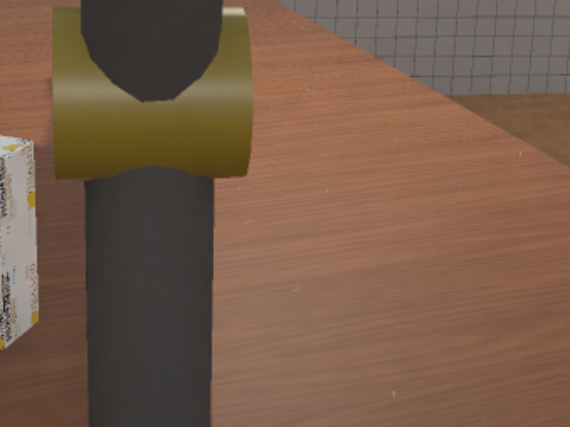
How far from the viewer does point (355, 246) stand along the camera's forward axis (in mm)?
758

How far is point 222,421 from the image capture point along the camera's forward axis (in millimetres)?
585

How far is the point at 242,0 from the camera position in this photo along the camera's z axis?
1.271 metres

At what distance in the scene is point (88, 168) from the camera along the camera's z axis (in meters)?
0.422

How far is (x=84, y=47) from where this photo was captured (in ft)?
1.347

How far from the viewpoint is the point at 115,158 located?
41.9 centimetres

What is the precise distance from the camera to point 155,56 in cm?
39.8

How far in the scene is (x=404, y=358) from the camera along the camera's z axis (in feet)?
2.098

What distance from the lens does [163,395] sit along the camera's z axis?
1.489 ft
